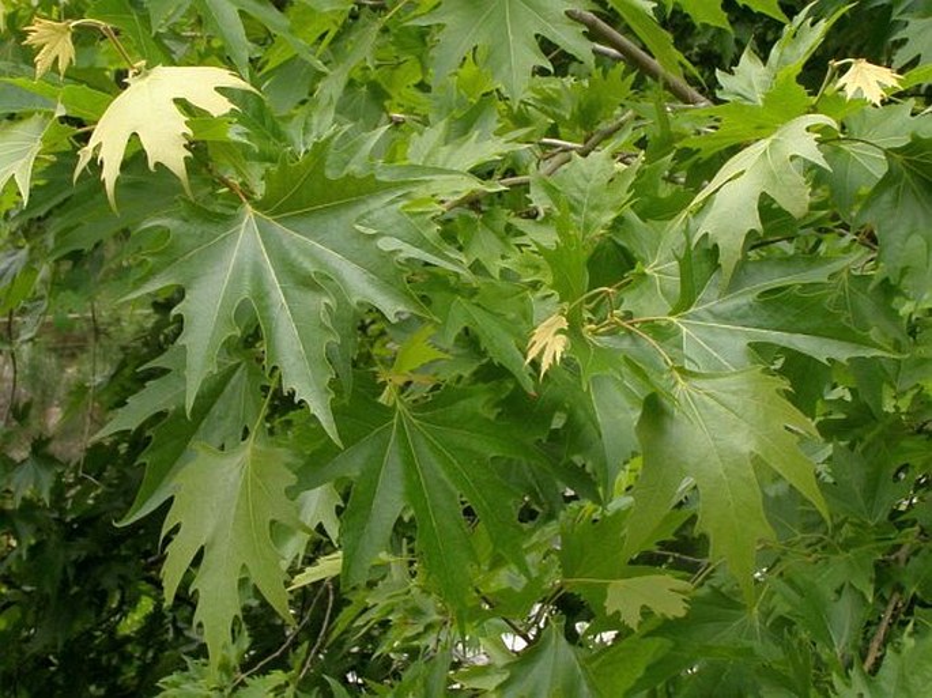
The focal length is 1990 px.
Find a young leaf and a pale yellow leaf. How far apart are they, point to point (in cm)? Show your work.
Young leaf: pixel (230, 534), depth ~ 130.6 cm
Pale yellow leaf: pixel (157, 119), depth ~ 117.8 cm
Difference across the image ~ 25.9 cm
Depth difference = 130.6 - 117.8 = 12.8 cm
Total distance = sqrt(difference across the image**2 + depth difference**2) = sqrt(25.9**2 + 12.8**2) = 28.9 cm
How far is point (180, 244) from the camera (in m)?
1.238
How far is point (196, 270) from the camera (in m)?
1.237
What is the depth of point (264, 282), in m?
1.236
